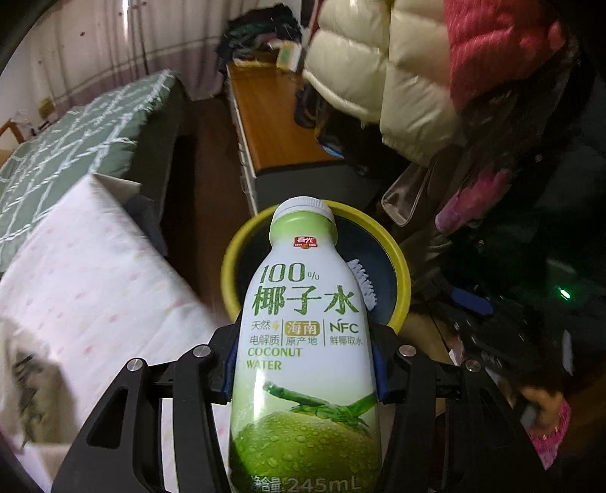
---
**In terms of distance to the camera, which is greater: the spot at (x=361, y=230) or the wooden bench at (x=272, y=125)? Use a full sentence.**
Between the wooden bench at (x=272, y=125) and the spot at (x=361, y=230), the one that lies farther from the camera is the wooden bench at (x=272, y=125).

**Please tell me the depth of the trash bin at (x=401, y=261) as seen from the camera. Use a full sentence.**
The range from the camera to the trash bin at (x=401, y=261) is 299 mm.

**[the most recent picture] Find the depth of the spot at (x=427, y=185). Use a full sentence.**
The spot at (x=427, y=185) is at a depth of 339 mm.

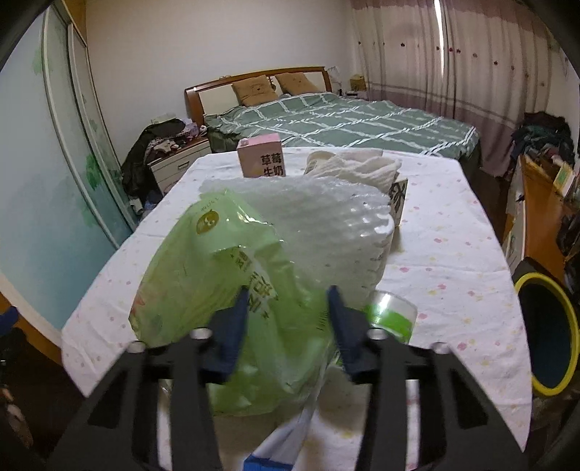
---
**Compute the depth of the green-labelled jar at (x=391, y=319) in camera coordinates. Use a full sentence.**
The green-labelled jar at (x=391, y=319) is at a depth of 139 mm.

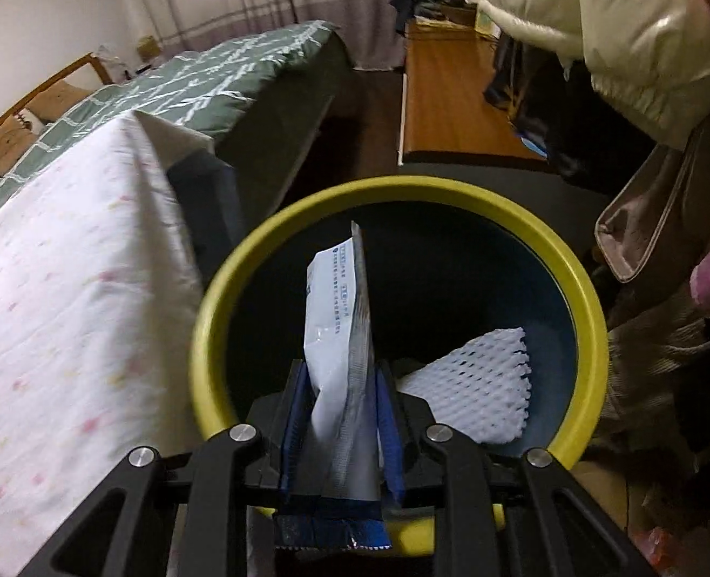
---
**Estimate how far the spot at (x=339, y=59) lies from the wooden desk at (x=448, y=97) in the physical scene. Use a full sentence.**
The segment joining the wooden desk at (x=448, y=97) and the spot at (x=339, y=59) has a length of 1363 mm.

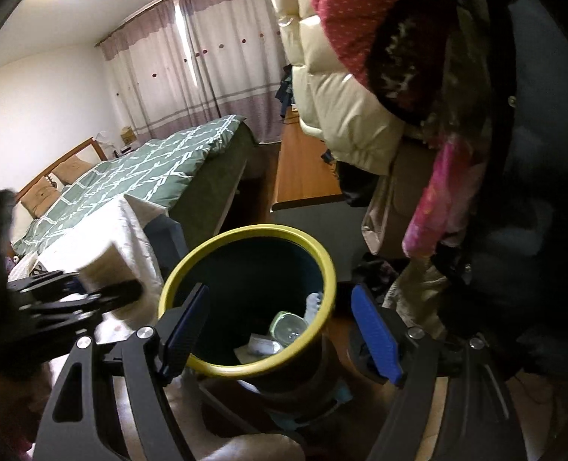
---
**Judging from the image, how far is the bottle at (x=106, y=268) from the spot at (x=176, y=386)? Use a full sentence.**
The real-world distance between the bottle at (x=106, y=268) and the spot at (x=176, y=386) is approximately 152 mm.

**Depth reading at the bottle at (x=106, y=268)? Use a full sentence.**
The camera's distance to the bottle at (x=106, y=268) comes out to 139 mm.

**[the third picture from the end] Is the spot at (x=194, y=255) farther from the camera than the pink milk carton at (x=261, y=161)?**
No

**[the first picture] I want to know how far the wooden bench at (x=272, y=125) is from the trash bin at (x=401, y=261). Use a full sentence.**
The vector from the wooden bench at (x=272, y=125) to the trash bin at (x=401, y=261) has a length of 656 mm.

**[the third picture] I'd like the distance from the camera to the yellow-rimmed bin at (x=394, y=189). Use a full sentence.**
The yellow-rimmed bin at (x=394, y=189) has a depth from the camera of 238 mm.

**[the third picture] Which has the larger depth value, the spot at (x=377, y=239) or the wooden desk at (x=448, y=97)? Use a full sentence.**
From the camera's viewpoint, the farther of the spot at (x=377, y=239) and the wooden desk at (x=448, y=97) is the wooden desk at (x=448, y=97).

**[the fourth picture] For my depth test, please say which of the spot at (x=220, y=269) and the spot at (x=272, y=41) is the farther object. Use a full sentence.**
Between the spot at (x=220, y=269) and the spot at (x=272, y=41), the object deeper in the scene is the spot at (x=272, y=41).

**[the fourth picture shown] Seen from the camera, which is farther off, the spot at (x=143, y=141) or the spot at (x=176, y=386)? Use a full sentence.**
Comparing how far the spot at (x=143, y=141) and the spot at (x=176, y=386) are from the camera, the farther is the spot at (x=143, y=141).

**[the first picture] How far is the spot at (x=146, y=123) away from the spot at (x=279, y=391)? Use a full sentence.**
The 3D distance between the spot at (x=146, y=123) and the spot at (x=279, y=391) comes to 1201 mm.

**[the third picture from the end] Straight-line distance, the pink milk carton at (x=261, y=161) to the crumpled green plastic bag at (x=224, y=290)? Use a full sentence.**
In the real scene, the pink milk carton at (x=261, y=161) and the crumpled green plastic bag at (x=224, y=290) are separated by 184 mm, point to point.

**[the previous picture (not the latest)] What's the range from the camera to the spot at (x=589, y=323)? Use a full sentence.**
The spot at (x=589, y=323) appears at a camera distance of 151 mm.

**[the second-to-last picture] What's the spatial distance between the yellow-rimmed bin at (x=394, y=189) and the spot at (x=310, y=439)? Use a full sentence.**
The distance of the yellow-rimmed bin at (x=394, y=189) from the spot at (x=310, y=439) is about 194 mm.

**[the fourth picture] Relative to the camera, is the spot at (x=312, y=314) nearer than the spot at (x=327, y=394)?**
Yes

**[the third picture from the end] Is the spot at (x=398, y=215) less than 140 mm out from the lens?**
No

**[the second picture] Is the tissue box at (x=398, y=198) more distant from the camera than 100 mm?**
Yes

